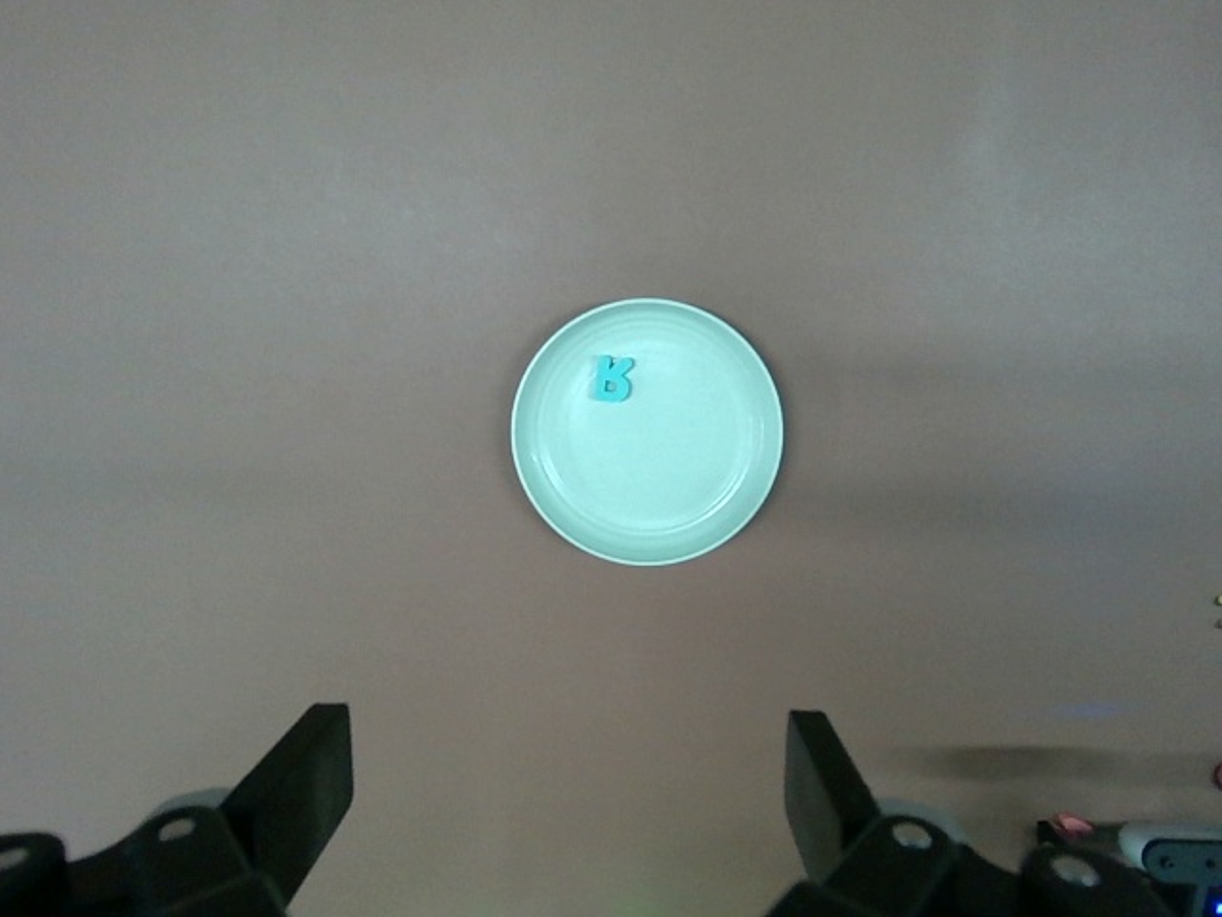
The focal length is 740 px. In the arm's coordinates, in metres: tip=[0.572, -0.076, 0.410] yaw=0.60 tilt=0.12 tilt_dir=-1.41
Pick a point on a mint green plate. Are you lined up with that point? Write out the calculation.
Mint green plate: pixel (646, 434)
Spot straight below the gripper: (630, 443)
Offset right in the picture ≈ 0.012 m
Offset up in the picture ≈ 0.007 m
Picture right, in the arm's axes = (cos(yaw), sin(yaw)) = (cos(0.60), sin(0.60)) = (0.825, 0.565)
Picture up, in the arm's axes = (-sin(yaw), cos(yaw)) = (-0.565, 0.825)
Move = offset right · picture right + offset up · picture up = 0.012 · (0.825, 0.565) + 0.007 · (-0.565, 0.825) = (0.006, 0.013) m
New position = tip + move = (0.572, -0.076) + (0.006, 0.013) = (0.578, -0.063) m
Distance to move = √(0.006² + 0.013²) = 0.014 m
Lined up (within 0.02 m)? 0.014 < 0.02, so yes
